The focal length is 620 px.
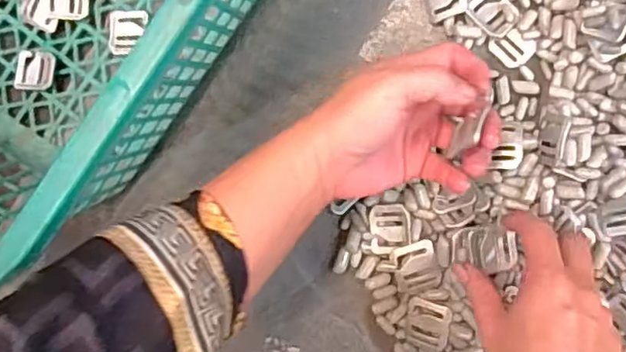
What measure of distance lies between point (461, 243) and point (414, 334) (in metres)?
0.074

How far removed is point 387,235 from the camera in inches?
17.41

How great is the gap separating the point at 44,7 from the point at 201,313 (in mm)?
313

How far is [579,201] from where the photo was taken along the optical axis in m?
0.400

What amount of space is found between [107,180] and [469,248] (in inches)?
9.52

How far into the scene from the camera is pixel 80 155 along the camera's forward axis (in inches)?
12.90

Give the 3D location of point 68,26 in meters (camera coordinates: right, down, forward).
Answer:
(-0.187, -0.119, 0.502)

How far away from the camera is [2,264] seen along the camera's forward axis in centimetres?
33.5

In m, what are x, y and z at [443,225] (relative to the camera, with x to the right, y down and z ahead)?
(0.092, 0.033, 0.423)

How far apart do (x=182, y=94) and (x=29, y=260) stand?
157 millimetres

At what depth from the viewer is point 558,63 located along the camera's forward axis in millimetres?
410

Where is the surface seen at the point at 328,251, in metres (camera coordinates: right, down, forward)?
(0.014, 0.053, 0.455)

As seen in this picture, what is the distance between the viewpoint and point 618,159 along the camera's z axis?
39.0 cm

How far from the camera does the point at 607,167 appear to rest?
15.45 inches

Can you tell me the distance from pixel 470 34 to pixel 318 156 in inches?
6.42

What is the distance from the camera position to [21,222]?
13.06 inches

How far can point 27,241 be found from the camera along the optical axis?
0.332m

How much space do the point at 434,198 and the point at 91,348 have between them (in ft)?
0.766
